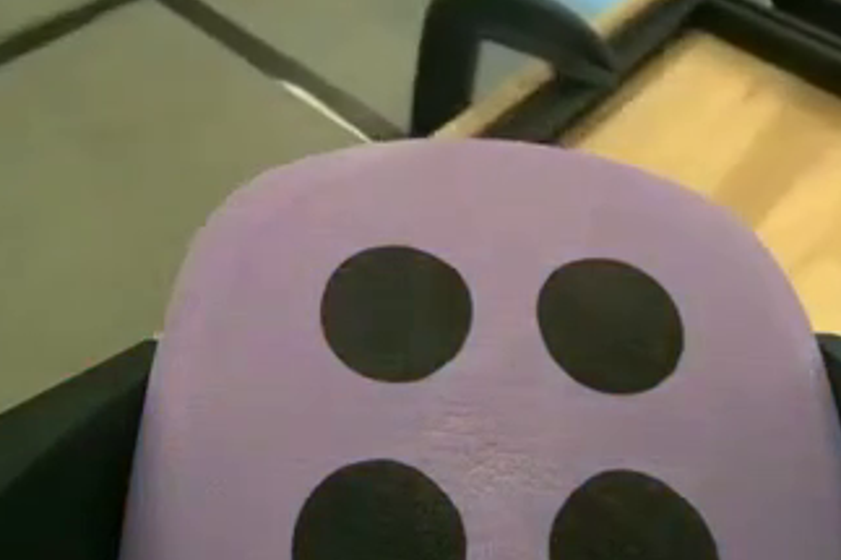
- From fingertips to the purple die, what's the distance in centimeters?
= 2.6
